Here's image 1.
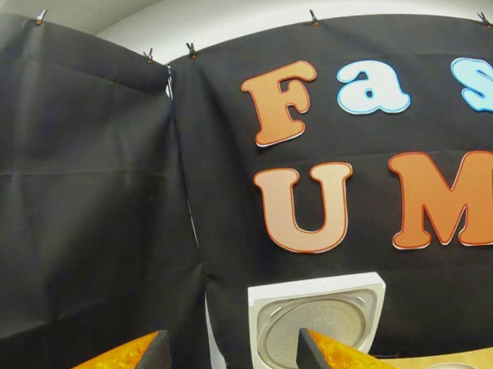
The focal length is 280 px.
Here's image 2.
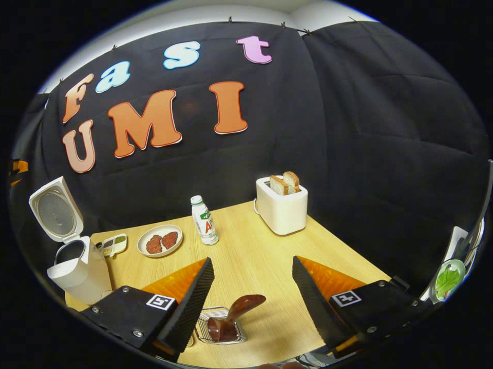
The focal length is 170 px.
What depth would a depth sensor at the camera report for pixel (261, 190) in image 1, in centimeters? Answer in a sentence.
I'd say 96.3 centimetres.
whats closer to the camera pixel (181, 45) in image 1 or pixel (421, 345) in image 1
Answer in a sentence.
It looks like pixel (421, 345) in image 1 is nearer.
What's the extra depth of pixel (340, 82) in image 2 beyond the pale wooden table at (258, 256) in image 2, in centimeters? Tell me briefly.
15.0 centimetres behind.
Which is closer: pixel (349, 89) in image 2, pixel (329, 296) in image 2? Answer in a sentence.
Pretty sure it's pixel (329, 296) in image 2.
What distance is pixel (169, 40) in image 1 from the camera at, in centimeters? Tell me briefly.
118.5 centimetres, roughly.
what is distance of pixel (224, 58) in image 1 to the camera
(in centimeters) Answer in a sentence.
It's 105.2 centimetres away.
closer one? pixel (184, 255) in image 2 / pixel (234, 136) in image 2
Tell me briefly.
Looks like pixel (184, 255) in image 2.
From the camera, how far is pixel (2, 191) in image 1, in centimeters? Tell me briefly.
Close to 44.7 centimetres.
